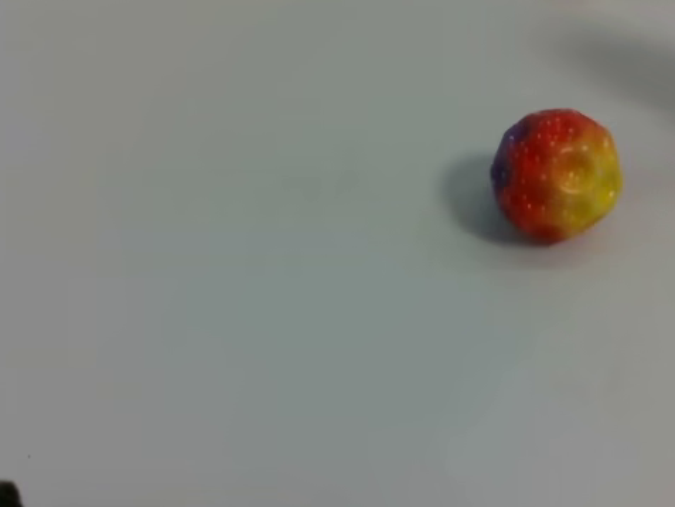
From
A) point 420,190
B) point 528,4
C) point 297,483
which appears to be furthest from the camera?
point 528,4

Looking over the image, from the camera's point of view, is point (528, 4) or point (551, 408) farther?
point (528, 4)

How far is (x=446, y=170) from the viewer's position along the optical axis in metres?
0.503

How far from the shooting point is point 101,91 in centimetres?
56.7

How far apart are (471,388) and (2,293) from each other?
0.248m

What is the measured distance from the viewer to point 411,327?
43.0 cm

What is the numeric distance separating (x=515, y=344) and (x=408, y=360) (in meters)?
0.053

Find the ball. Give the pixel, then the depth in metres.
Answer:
[555,176], 0.424 metres

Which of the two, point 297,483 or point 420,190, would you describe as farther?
point 420,190

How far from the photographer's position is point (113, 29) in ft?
2.006

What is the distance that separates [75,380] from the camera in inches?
16.59

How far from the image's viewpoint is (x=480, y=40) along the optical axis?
1.914ft

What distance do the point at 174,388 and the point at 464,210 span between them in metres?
0.186

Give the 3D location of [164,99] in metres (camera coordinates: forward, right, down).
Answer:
(0.558, -0.111, -0.099)

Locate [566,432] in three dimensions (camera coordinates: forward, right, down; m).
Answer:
(0.387, 0.103, 0.081)

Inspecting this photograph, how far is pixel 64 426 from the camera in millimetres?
405

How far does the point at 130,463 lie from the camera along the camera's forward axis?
0.390 m

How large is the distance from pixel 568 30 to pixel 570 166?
0.200m
